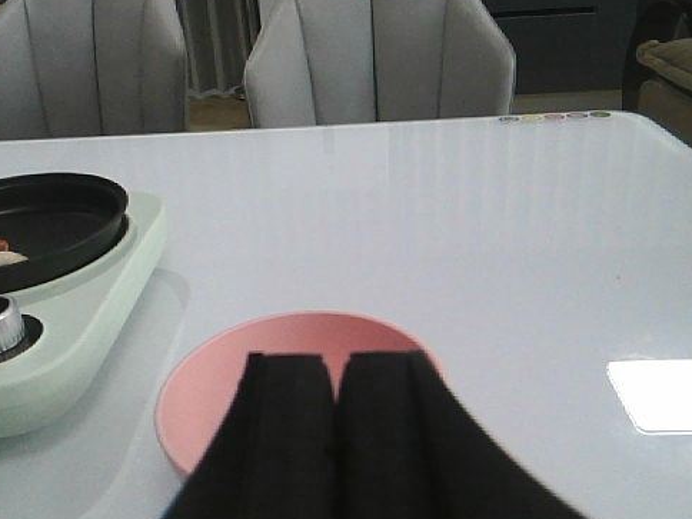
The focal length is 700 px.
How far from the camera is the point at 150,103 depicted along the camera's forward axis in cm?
154.2

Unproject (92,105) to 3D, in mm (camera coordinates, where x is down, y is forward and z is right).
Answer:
(-361, 1617, -594)

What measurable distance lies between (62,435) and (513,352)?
0.276 m

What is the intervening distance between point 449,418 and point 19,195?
54.1 centimetres

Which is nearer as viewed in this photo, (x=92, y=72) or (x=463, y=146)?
(x=463, y=146)

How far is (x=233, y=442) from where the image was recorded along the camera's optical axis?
9.0 centimetres

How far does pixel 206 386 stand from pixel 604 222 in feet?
1.330

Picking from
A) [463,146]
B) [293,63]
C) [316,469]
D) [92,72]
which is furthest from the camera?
[92,72]

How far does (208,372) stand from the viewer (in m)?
0.371

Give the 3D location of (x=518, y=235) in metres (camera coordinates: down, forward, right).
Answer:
(-0.021, 0.609, 0.147)

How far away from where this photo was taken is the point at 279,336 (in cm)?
39.2

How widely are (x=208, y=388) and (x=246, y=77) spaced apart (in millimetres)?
954

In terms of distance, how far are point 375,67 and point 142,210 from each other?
87.3 centimetres

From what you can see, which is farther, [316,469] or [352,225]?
[352,225]

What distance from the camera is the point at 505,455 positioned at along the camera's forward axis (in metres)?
0.086

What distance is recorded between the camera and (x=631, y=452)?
37.7 cm

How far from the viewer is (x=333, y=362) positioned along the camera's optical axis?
1.285 ft

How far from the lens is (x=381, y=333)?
375 millimetres

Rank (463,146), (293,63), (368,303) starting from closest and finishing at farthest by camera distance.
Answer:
(368,303)
(463,146)
(293,63)

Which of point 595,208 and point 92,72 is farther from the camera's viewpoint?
point 92,72

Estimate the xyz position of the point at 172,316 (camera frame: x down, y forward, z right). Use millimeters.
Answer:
(41, 512, -126)

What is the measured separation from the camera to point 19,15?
1.518m
